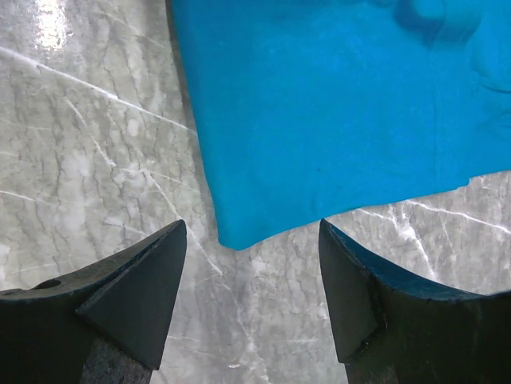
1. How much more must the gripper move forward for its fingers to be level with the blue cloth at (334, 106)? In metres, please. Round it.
0.11 m
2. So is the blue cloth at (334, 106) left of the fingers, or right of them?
right
